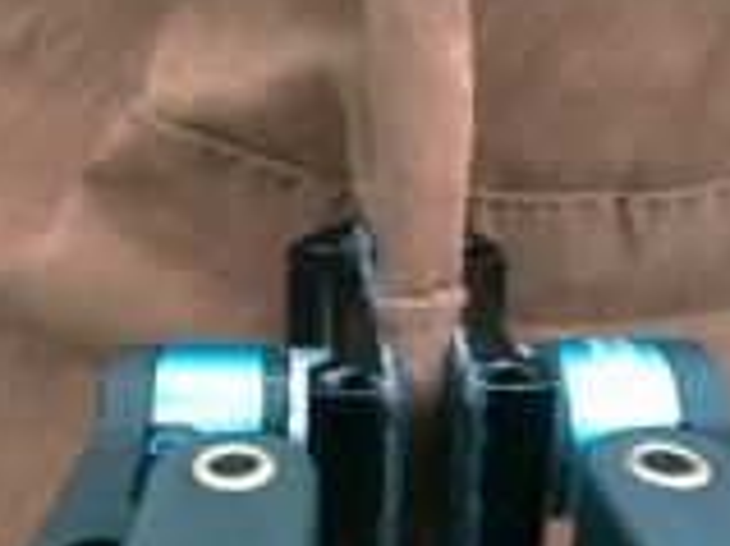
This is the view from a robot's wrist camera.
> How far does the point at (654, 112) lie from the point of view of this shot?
approx. 14.3 centimeters
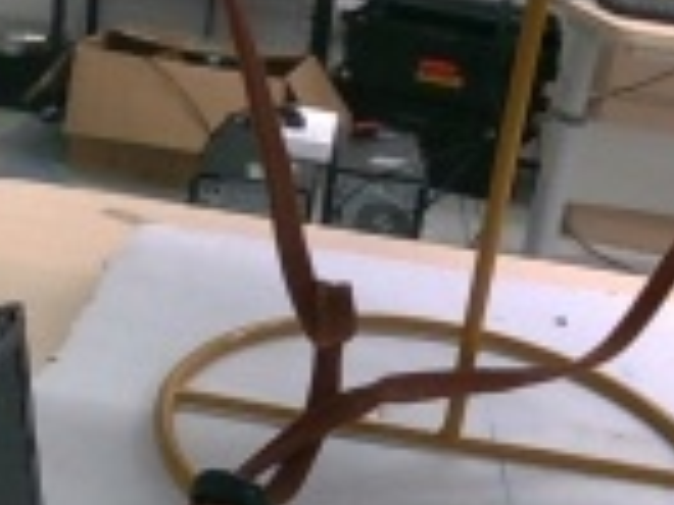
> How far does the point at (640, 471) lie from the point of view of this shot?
approx. 30.8 centimeters
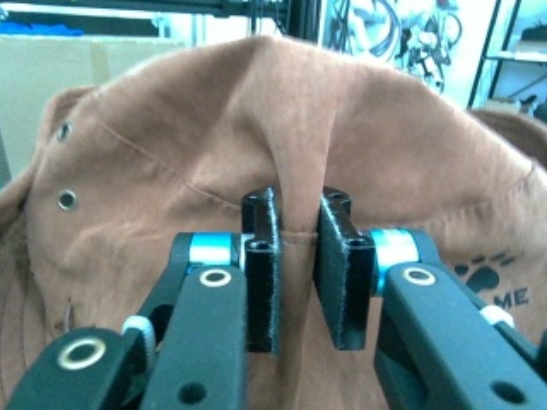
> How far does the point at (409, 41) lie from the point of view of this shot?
approx. 272.6 centimeters
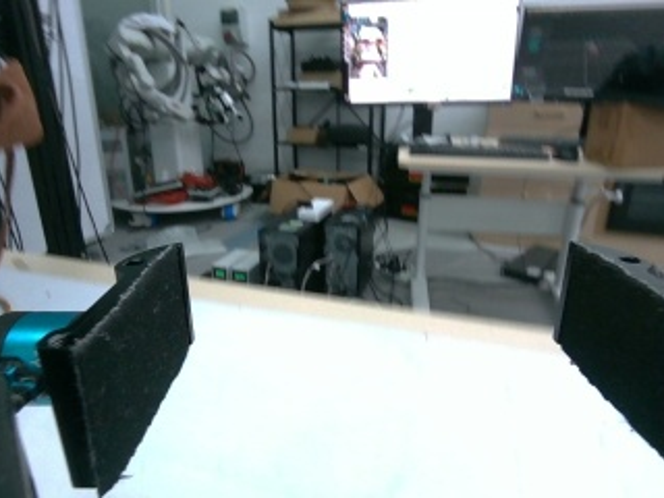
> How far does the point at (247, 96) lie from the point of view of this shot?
approx. 334.4 centimeters
